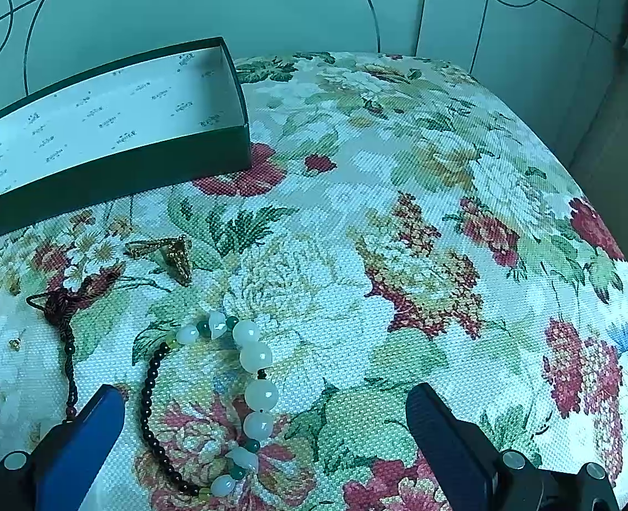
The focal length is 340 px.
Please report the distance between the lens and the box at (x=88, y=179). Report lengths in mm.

179 mm

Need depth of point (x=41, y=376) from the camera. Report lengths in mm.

124 mm

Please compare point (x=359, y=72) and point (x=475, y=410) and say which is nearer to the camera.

point (x=475, y=410)

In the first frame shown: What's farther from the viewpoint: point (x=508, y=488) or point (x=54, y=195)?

point (x=54, y=195)

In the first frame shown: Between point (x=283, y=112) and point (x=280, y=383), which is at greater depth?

point (x=283, y=112)

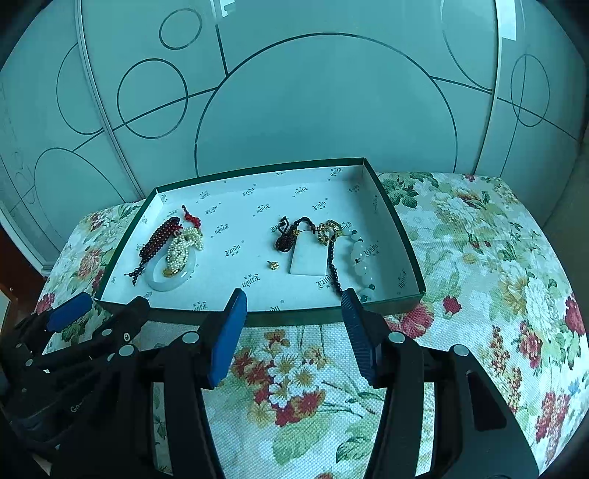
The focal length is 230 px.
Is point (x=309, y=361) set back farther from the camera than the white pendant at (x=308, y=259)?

no

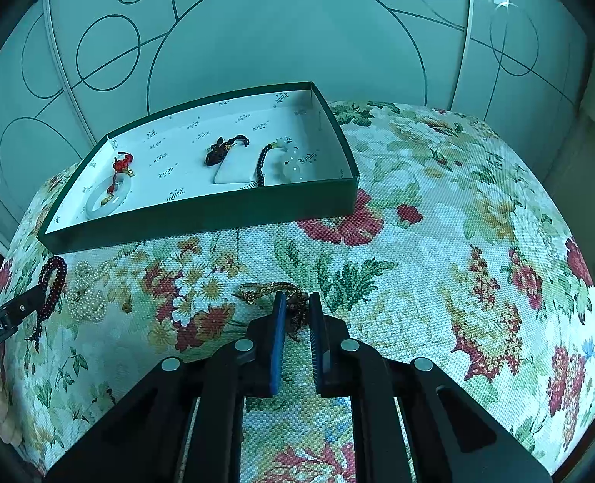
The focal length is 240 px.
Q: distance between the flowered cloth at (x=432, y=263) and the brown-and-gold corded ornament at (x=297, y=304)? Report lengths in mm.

93 mm

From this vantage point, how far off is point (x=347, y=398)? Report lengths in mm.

98 mm

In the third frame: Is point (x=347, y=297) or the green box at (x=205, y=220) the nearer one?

point (x=347, y=297)

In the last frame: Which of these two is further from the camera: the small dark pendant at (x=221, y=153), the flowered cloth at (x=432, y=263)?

the small dark pendant

